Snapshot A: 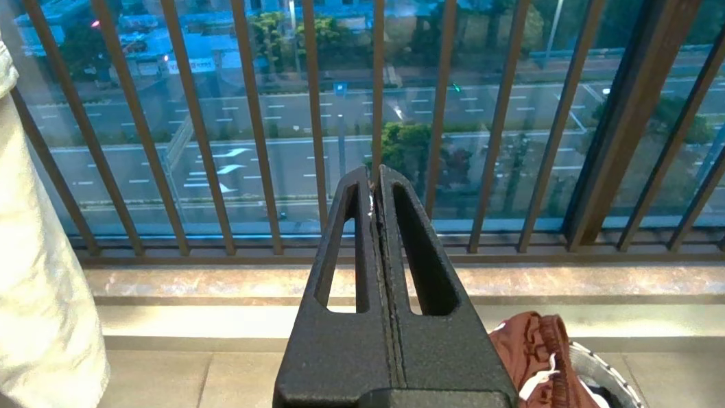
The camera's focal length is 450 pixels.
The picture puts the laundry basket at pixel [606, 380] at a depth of 92.7 cm.
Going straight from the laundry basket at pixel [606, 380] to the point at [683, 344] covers 55.7 cm.
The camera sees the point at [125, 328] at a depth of 124.6 cm.
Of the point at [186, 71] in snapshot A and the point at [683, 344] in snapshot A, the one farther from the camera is the point at [683, 344] in snapshot A.
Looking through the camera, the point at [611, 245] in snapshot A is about 120.6 cm away.
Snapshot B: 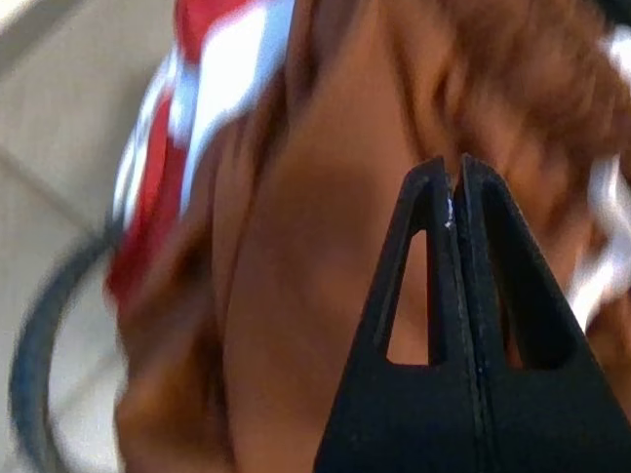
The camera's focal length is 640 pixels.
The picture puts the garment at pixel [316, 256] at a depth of 21.2 cm.
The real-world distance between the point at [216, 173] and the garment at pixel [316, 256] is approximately 6.0 cm.
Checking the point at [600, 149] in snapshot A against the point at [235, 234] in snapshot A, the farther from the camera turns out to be the point at [235, 234] in snapshot A.
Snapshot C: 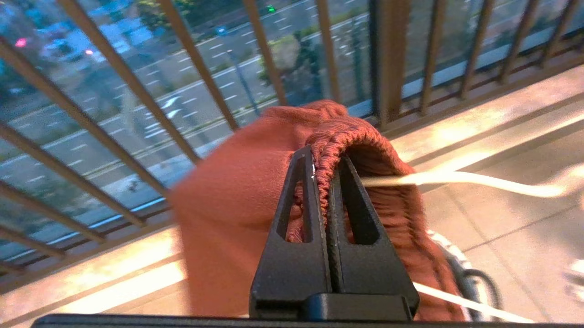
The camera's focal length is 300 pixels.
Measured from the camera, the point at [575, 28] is 91.5 cm away.
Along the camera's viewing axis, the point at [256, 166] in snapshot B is 23.3 cm out.
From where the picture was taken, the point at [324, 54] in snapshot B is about 20.7 cm away.
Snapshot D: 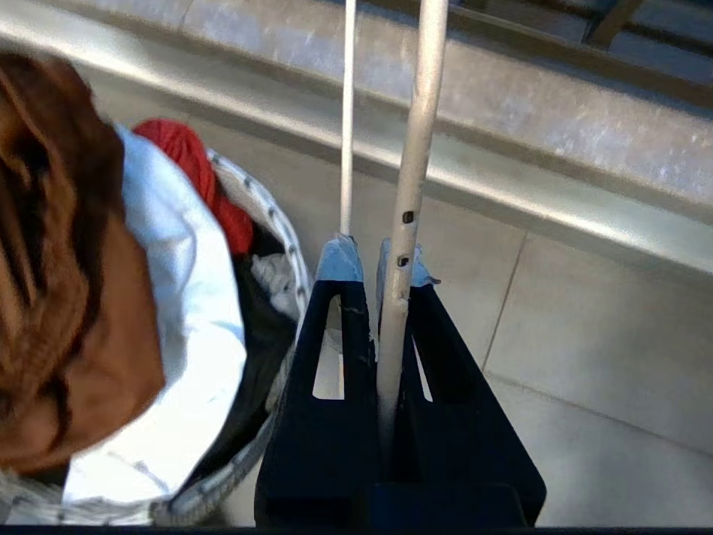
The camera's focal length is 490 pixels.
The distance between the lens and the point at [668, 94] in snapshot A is 95.8 cm.
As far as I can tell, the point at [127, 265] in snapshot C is 88.4 cm from the camera.
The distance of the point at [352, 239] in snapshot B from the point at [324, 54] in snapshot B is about 6.2 cm.
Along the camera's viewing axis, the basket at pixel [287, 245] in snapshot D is 42.9 cm out.
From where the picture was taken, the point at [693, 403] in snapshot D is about 74.3 cm away.
